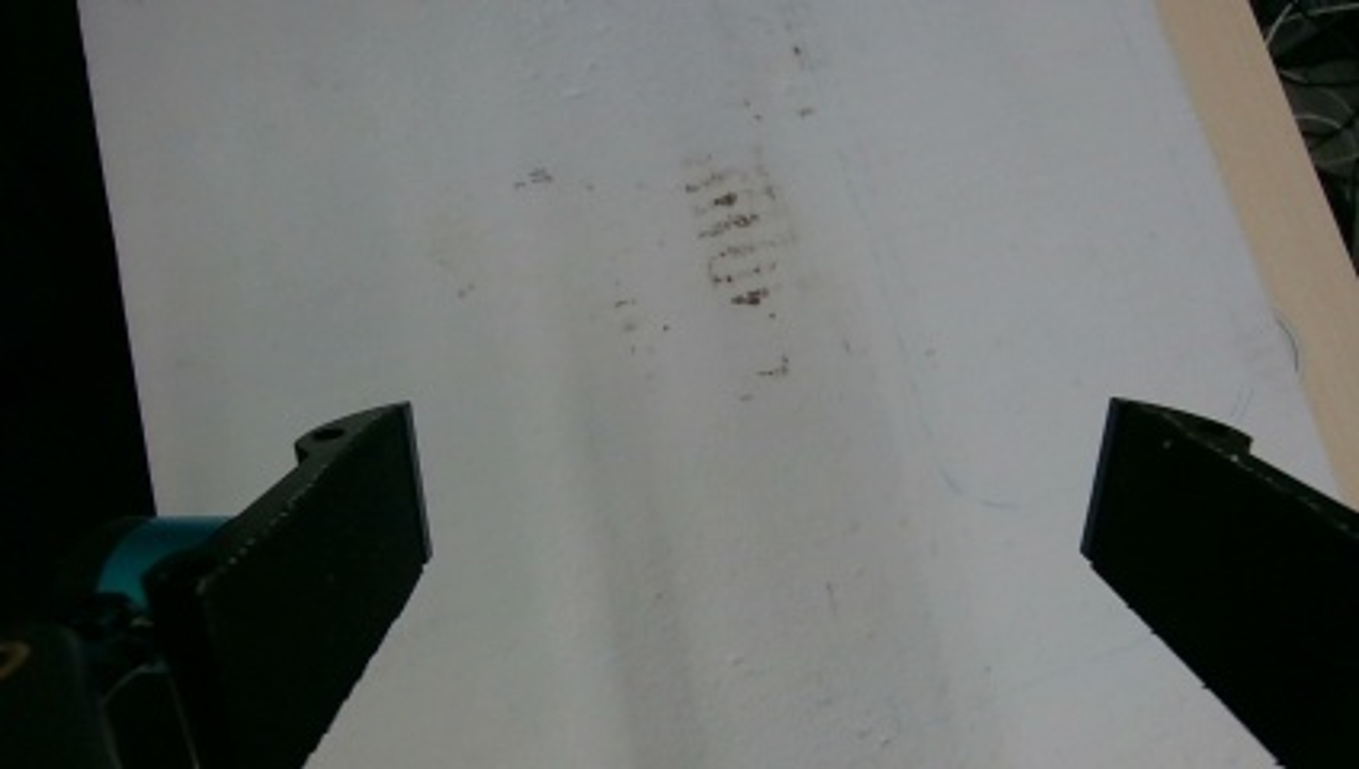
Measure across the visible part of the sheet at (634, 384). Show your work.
Actual size ~ 51.7 cm
Opposite edges: (139, 384), (1299, 384)
Apparent size = 1299 - 139 = 1160 px
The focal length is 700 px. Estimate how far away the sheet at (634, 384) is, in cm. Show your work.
Distance from the camera = focal length * actual size / apparent size = 700 * 51.7 / 1160 = 31.2 cm
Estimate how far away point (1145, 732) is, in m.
0.30
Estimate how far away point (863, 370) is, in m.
0.31
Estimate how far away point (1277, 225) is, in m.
0.37
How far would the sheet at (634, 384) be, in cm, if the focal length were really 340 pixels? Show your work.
Distance from the camera = focal length * actual size / apparent size = 340 * 51.7 / 1160 = 15.2 cm
